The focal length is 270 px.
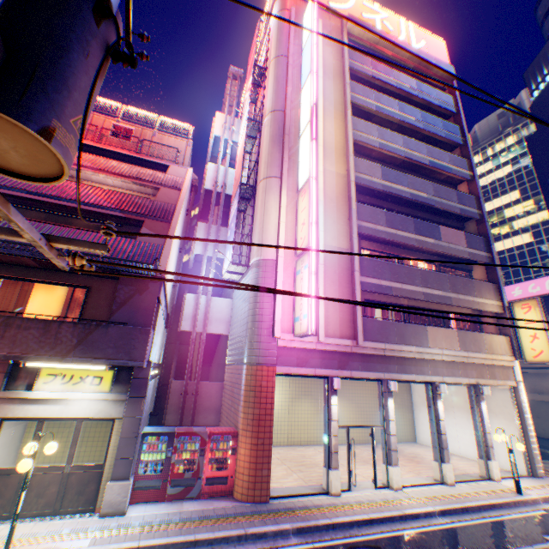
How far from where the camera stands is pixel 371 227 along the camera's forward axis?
582 inches

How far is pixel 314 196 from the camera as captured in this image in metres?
12.0

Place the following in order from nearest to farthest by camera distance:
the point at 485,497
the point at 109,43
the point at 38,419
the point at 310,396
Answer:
the point at 109,43
the point at 38,419
the point at 485,497
the point at 310,396

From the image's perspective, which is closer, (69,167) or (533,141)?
(69,167)

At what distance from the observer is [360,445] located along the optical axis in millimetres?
18062

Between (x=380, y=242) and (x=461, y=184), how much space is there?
974cm

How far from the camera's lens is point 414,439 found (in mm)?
20328

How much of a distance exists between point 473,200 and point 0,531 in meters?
26.3

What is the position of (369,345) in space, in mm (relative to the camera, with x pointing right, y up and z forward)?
(4330, -3233, 12539)

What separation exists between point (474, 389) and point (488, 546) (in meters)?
7.85

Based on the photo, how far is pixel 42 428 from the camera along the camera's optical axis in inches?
328

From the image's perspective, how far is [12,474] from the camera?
309 inches

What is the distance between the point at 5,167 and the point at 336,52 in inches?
903

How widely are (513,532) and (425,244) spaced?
40.0 ft

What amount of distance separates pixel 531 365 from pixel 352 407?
643 inches

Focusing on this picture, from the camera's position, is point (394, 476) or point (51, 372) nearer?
point (51, 372)

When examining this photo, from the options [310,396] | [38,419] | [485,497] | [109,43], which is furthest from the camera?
[310,396]

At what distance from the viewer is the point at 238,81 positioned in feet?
69.7

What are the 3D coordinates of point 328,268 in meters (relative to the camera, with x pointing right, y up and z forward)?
(2.64, 0.31, 13.28)

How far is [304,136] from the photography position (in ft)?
45.6

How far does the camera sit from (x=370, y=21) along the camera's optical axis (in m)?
21.3

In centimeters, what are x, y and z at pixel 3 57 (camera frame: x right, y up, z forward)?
(-164, 131, 165)

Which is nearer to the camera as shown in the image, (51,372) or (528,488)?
(51,372)
